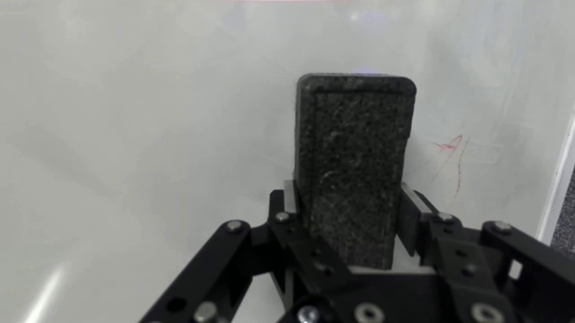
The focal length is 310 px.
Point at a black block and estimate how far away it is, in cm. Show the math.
Pixel: (355, 165)
Opposite edges: (295, 161), (401, 174)
Size in the image = √((401 - 295)² + (174 - 161)²) = 107 px
Actual size ≈ 5.0 cm
Distance = focal length × actual size / size in the image = 310 × 5.0 / 107 = 14.5 cm
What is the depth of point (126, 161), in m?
0.171
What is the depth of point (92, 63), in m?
0.155
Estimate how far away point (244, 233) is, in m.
0.116
